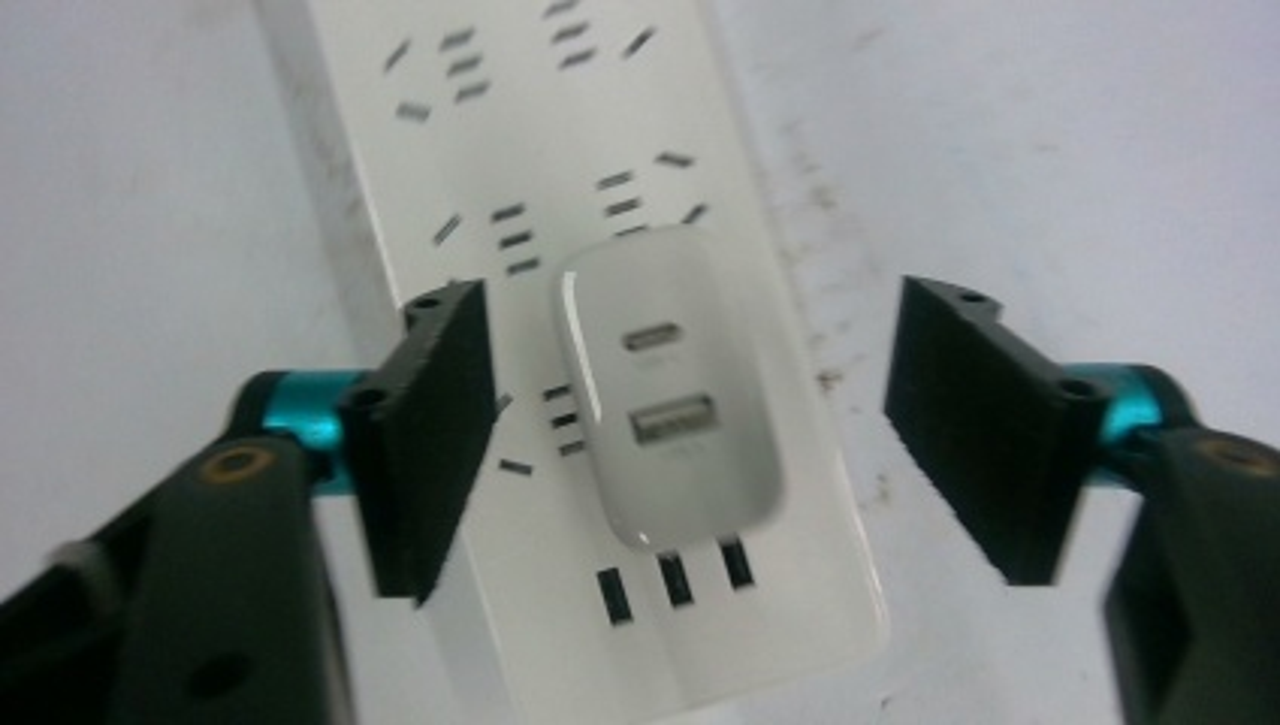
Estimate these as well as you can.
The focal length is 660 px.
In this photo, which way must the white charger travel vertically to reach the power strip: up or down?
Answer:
up
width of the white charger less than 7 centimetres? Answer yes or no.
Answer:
Yes
